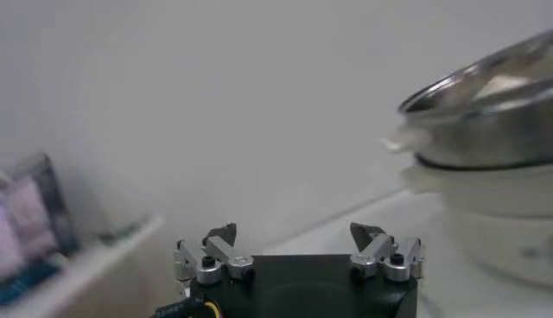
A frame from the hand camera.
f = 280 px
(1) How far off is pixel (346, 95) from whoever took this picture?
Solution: about 0.637 m
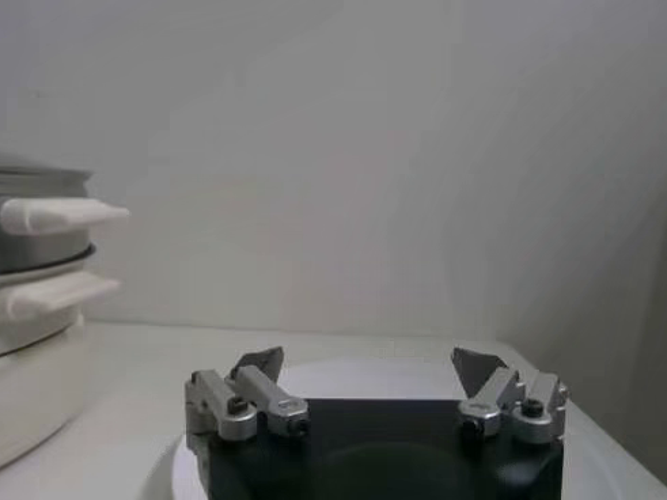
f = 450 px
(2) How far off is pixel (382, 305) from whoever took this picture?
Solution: about 0.664 m
